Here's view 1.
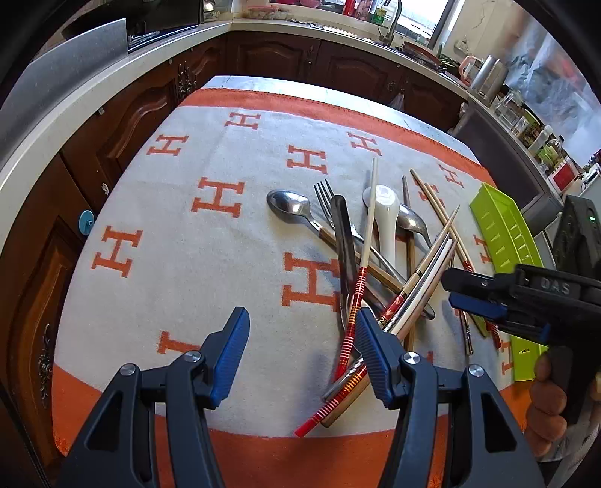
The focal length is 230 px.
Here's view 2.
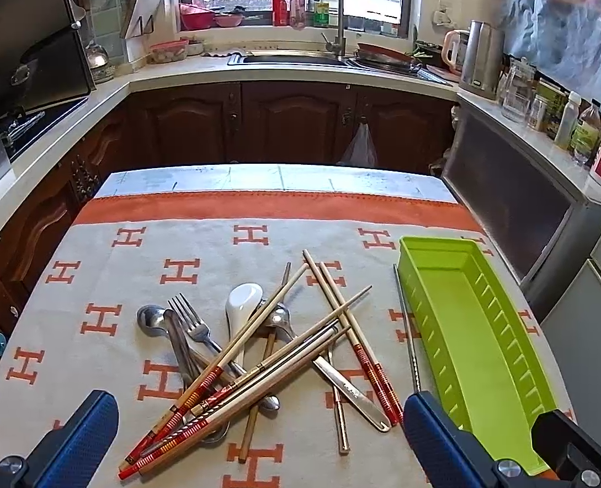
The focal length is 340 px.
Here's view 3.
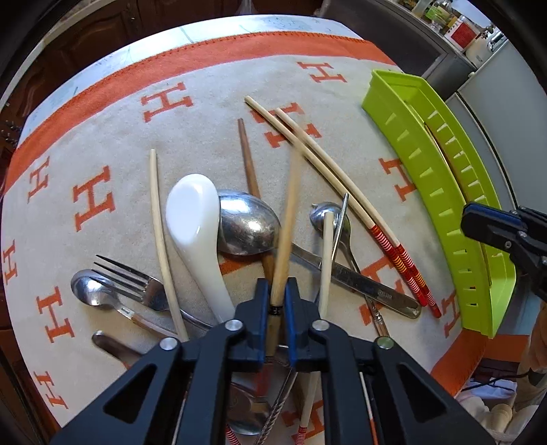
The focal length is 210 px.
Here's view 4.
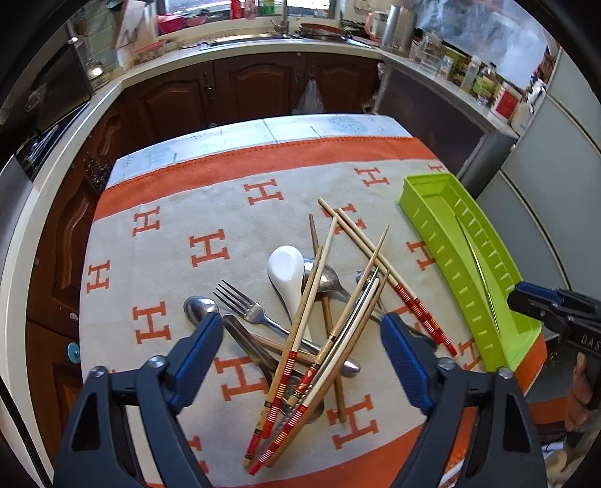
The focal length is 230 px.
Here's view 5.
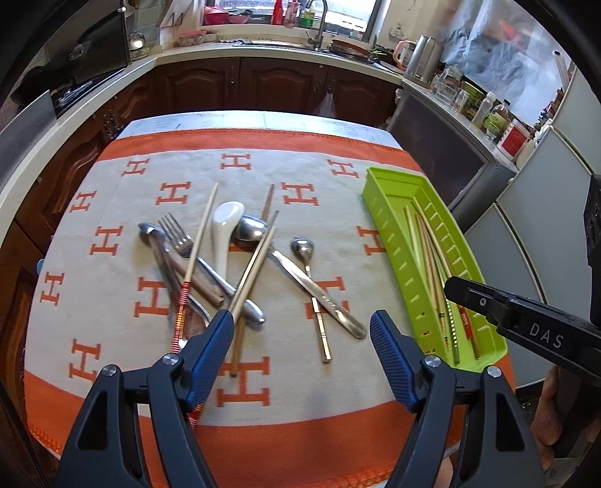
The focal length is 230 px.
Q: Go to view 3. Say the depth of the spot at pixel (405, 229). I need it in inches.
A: 5.9 inches
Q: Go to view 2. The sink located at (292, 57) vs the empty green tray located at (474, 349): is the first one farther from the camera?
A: yes
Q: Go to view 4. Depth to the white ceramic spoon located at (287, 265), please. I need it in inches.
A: 9.4 inches
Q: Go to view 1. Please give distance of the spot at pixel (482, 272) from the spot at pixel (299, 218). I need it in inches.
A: 9.6 inches
